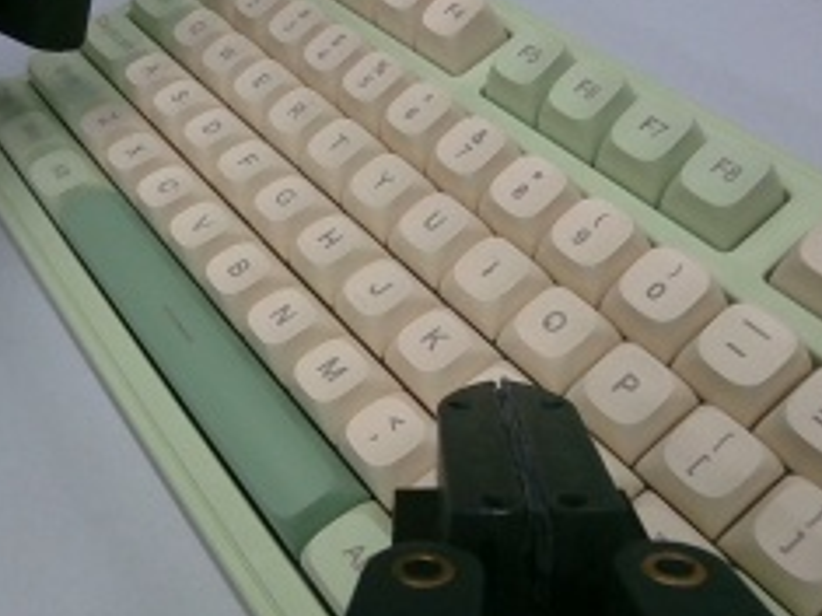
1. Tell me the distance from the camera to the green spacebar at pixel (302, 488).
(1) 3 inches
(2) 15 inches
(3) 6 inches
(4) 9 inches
3
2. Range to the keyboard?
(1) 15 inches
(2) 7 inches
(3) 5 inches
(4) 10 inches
2
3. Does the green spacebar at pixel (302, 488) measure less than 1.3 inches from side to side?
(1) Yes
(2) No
1
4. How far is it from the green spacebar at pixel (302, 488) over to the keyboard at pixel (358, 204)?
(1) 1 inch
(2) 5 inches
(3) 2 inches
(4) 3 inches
4
